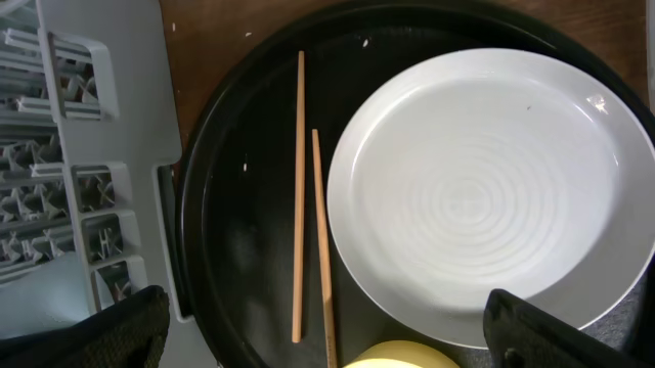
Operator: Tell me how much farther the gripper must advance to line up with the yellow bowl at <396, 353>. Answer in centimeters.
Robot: 8.3 cm
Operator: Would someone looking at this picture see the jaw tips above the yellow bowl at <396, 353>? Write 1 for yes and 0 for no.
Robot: 1
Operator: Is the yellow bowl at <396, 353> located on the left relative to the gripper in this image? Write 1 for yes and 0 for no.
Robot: 0
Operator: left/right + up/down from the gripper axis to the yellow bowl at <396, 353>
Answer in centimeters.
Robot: 4.8 cm right / 12.6 cm down
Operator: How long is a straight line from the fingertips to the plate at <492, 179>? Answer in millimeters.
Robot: 167 mm
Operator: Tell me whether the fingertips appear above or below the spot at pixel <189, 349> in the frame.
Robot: above
